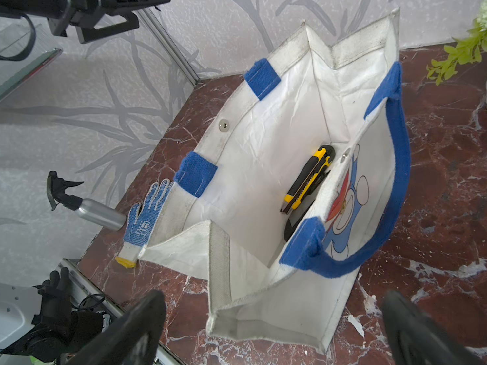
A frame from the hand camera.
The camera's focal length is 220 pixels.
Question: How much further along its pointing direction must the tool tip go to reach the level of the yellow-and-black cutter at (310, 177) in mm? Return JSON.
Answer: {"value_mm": 304}

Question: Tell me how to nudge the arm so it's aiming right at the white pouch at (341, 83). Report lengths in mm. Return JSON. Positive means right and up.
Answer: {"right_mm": 84, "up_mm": 60}

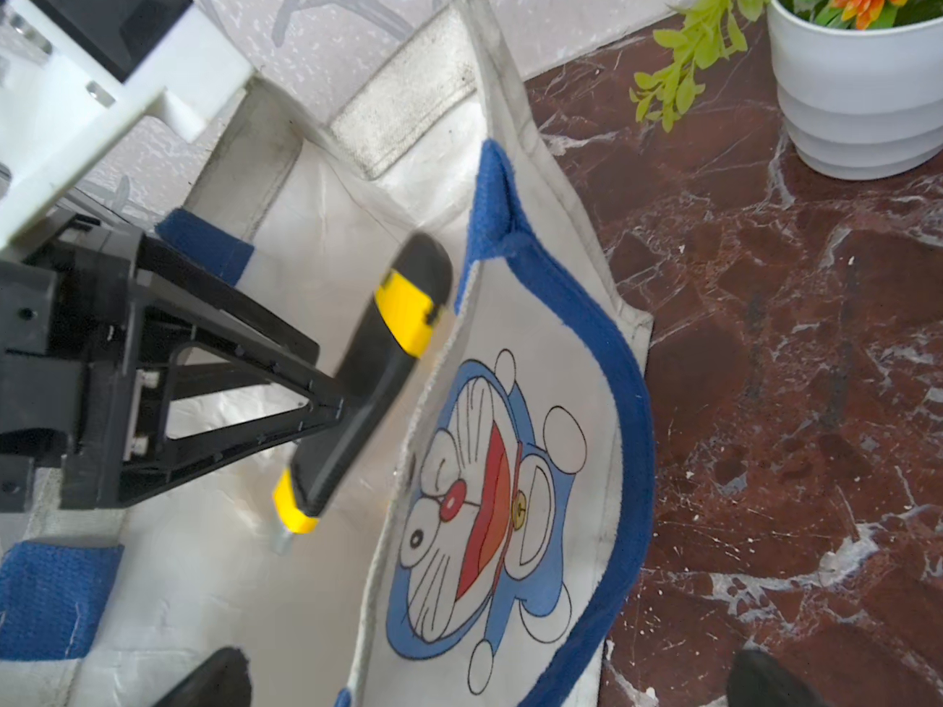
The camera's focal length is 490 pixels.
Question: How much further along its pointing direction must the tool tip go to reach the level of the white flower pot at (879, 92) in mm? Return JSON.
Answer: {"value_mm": 228}

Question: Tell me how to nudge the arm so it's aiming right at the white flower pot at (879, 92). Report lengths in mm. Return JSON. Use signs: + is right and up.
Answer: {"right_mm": 201, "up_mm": 105}

